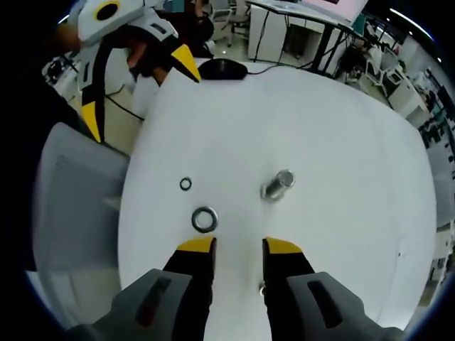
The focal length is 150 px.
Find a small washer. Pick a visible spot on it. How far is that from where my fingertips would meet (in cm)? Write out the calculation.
Where the fingertips would meet: pixel (237, 242), depth: about 12.5 cm
Small washer: pixel (204, 230), depth: about 18.3 cm
Ahead = object depth - fingertip depth = 18.3 - 12.5 = 5.8 cm
Right of the fingertips: about -4.1 cm
Down from the fingertips: about 1.2 cm
Total distance = sqrt(ahead^2 + right^2 + down^2) = sqrt(5.8^2 + (-4.1)^2 + 1.2^2) = 7.2 cm
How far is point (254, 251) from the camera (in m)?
0.174
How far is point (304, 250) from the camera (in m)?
0.172
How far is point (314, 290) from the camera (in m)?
0.041
